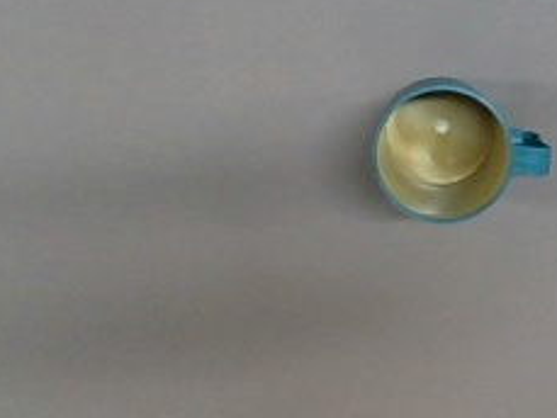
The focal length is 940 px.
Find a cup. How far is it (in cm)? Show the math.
Location: (443, 149)
Edges: (410, 215), (492, 107)
Apparent size = sqrt((492 - 410)^2 + (215 - 107)^2) = 136 px
Real size ≈ 8.8 cm
Depth = focal length * real size / apparent size = 940 * 8.8 / 136 = 60.8 cm
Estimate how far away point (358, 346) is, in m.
0.674
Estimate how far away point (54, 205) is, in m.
0.659
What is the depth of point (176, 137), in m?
0.645
